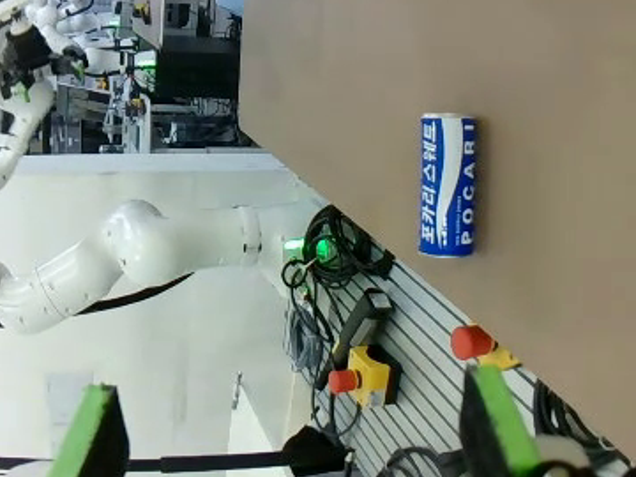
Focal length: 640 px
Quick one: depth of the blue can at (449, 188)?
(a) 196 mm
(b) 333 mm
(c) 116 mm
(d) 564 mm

d

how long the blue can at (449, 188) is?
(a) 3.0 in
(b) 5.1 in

b

